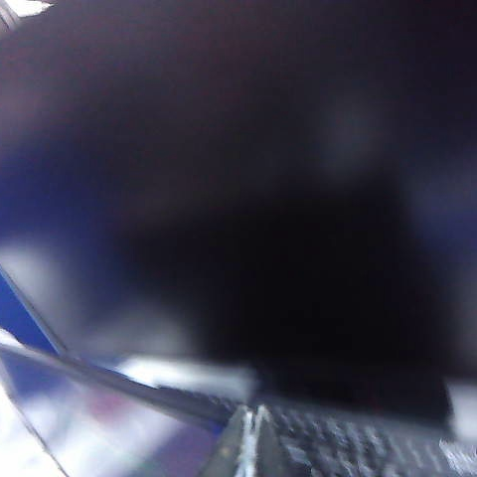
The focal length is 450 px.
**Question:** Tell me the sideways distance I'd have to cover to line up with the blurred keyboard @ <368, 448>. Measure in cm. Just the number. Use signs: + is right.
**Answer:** +7.1

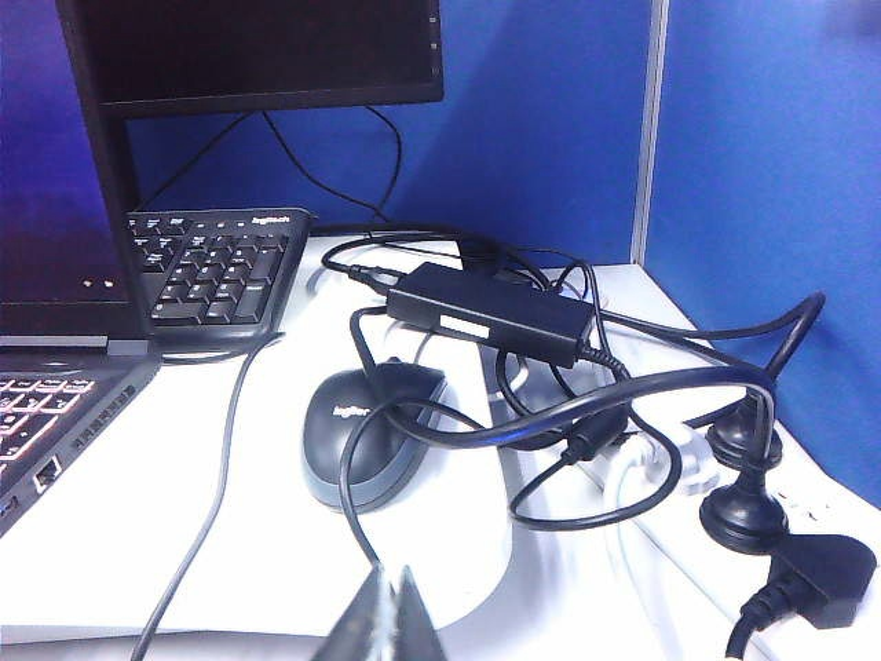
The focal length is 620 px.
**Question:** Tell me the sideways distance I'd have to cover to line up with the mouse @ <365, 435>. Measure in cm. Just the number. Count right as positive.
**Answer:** -3.0

